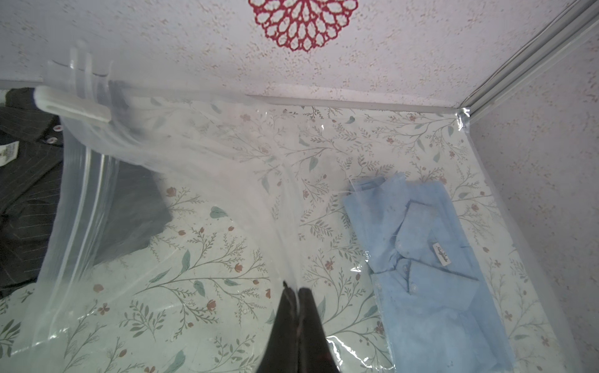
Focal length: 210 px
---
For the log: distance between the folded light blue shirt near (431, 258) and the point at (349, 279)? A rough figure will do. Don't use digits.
fifteen centimetres
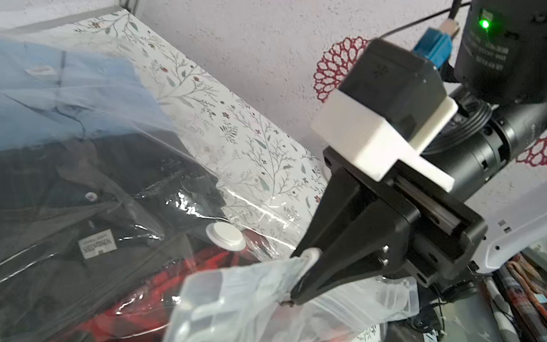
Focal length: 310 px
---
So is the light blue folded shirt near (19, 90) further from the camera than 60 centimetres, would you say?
nope
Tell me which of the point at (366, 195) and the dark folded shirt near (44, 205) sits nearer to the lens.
the point at (366, 195)
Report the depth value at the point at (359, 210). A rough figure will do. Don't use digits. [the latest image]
twenty-one centimetres
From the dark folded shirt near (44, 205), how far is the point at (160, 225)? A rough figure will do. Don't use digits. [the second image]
twelve centimetres
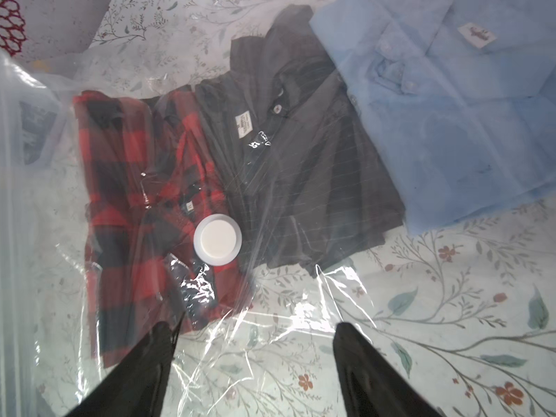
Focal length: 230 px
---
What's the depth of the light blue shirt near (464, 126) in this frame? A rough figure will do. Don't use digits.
twenty-six centimetres
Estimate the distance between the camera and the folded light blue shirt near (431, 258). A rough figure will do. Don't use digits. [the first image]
thirty-six centimetres
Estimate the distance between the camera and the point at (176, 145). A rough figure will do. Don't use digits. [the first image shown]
thirty-six centimetres
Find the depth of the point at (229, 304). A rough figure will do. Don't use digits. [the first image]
twenty-nine centimetres
